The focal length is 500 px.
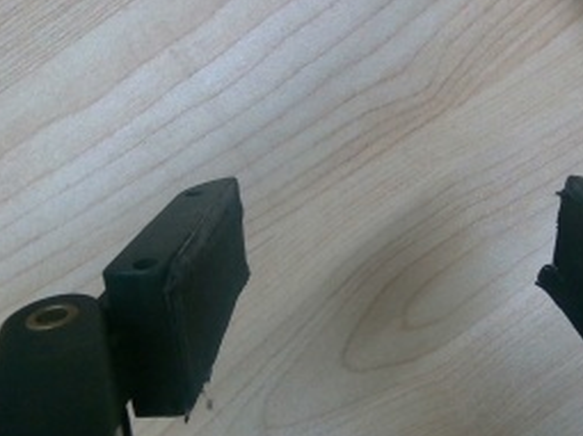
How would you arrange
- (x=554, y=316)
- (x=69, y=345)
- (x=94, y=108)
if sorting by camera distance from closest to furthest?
(x=69, y=345)
(x=554, y=316)
(x=94, y=108)

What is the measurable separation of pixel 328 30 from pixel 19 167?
0.107m

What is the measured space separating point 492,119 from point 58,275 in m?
0.144

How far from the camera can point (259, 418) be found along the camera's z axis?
15.3 centimetres

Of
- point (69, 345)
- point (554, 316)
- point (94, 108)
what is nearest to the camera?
point (69, 345)

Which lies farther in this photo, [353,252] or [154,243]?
[353,252]

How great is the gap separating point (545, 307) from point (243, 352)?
3.66 inches

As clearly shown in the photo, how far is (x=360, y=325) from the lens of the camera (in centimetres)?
14.9

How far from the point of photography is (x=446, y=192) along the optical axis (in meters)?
0.146

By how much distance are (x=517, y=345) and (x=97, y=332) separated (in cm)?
11.8

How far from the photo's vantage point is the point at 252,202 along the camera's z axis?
15.7cm

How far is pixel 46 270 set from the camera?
0.549ft

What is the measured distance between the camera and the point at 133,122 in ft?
0.540

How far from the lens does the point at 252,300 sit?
0.155 meters

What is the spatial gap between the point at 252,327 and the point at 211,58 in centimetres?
8.5

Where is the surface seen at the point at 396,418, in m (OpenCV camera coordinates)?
(0.032, 0.061, 0.146)

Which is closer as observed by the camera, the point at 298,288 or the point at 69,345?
the point at 69,345

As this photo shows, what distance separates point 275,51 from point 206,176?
0.045m

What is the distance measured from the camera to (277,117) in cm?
15.7

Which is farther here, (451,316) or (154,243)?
(451,316)

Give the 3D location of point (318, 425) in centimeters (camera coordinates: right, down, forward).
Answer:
(0.9, 6.3, 15.0)

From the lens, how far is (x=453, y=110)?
0.147m

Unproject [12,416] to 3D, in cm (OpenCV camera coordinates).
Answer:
(-3.1, 2.3, 6.1)
